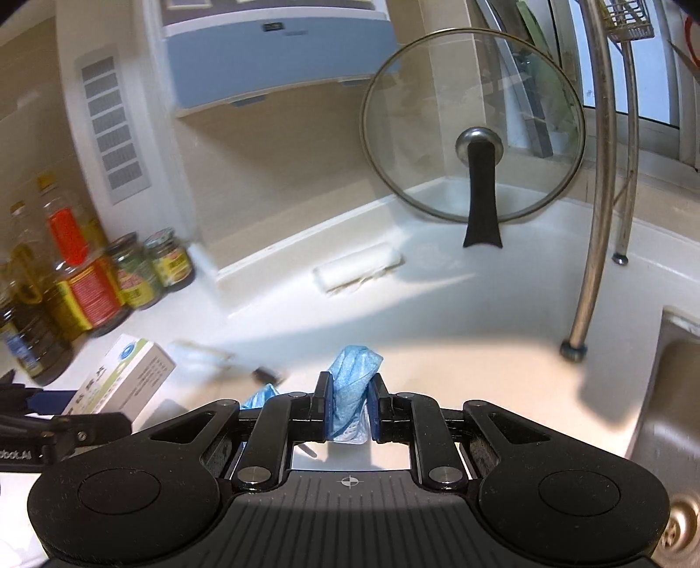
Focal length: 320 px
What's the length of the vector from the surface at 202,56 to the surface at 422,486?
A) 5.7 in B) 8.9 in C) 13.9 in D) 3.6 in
C
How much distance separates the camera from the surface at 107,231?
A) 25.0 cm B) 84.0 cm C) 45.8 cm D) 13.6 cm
C
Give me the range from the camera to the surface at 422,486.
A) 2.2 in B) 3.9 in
A
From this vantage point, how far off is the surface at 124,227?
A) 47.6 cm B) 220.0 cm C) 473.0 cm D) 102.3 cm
A
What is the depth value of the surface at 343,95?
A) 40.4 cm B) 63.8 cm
A
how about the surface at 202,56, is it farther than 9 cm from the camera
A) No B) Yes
B
